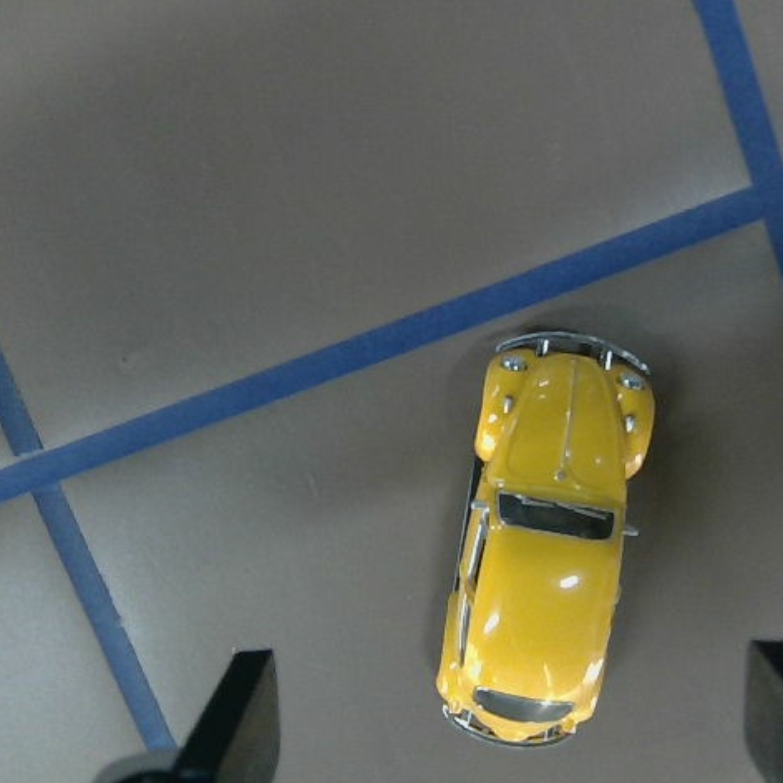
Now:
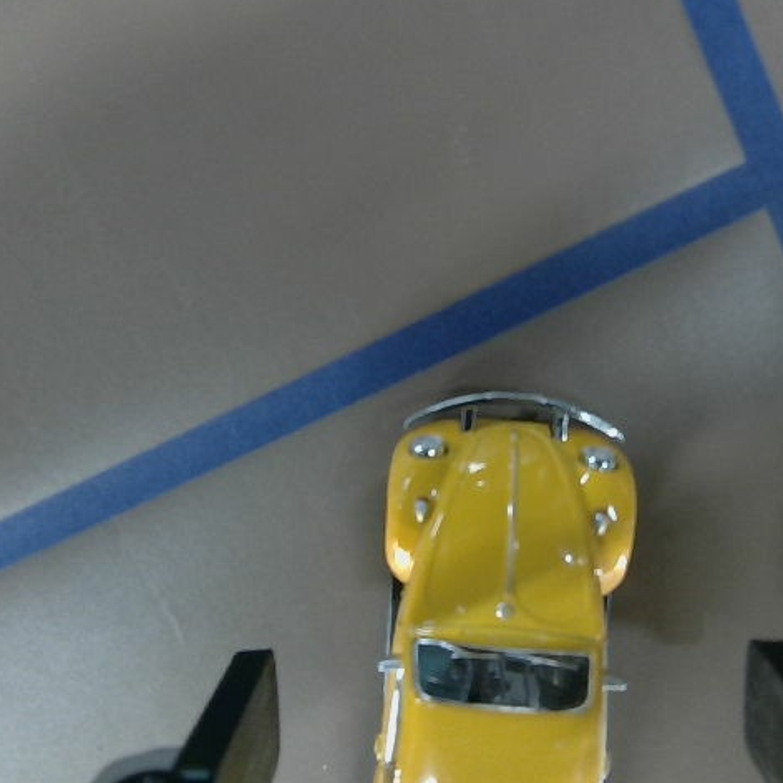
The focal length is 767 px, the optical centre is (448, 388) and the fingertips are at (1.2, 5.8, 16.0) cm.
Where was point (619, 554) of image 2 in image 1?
[638, 452]
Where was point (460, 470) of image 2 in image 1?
[534, 382]
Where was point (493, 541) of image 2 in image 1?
[555, 431]
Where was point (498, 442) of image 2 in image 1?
[562, 364]
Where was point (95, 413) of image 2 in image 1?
[273, 325]
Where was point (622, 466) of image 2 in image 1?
[647, 389]
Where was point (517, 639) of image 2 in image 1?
[566, 495]
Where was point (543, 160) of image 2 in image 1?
[608, 171]
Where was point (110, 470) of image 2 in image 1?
[278, 366]
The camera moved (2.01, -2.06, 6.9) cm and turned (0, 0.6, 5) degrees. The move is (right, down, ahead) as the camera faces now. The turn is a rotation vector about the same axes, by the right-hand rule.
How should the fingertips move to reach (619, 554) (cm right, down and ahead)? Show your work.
Same point in image 1: (638, 452)
Lens distortion: small
With the camera's turn undone = (638, 452) rotated by (0, -0.6, -5) degrees = (634, 435)
Shift in y = 435 - 554 = -119 px
Pixels from centre = 435 - 388 = 47 px
Depth = (focal length × move down - pixels from centre × move ahead) / shift = (767 × (-2.06) - 47 × 6.9) / (-119) = (-1580.02 - 324.3) / (-119) = -1904.32 / (-119) = 16.0 cm
Right of the camera = (x - centre x) × depth / focal length = (619 - 448) × 16.0 / 767 = 3.6 cm
Down from the camera = (y - centre y) × depth / focal length = (554 - 388) × 16.0 / 767 = 3.5 cm
Offset = (right, down, depth) - fingertips = (3.6, 3.5, 16.0) - (1.2, 5.8, 16.0) = (2.4, -2.3, 0.0) cm
If I closed now, would that point be between the fingertips? no
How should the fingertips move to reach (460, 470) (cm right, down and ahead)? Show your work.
Same point in image 1: (534, 382)
Lens distortion: small
With the camera's turn undone = (534, 382) rotated by (0, -0.6, -5) degrees = (525, 375)
Shift in y = 375 - 470 = -95 px
Pixels from centre = 375 - 388 = -13 px
Depth = (focal length × move down - pixels from centre × move ahead) / shift = (767 × (-2.06) - (-13) × 6.9) / (-95) = (-1580.02 - (-89.7)) / (-95) = -1490.32 / (-95) = 15.7 cm
Right of the camera = (x - centre x) × depth / focal length = (460 - 448) × 15.7 / 767 = 0.2 cm
Down from the camera = (y - centre y) × depth / focal length = (470 - 388) × 15.7 / 767 = 1.7 cm
Offset = (right, down, depth) - fingertips = (0.2, 1.7, 15.7) - (1.2, 5.8, 16.0) = (-1.0, -4.1, -0.3) cm
If I closed now, would that point be between the fingertips? no
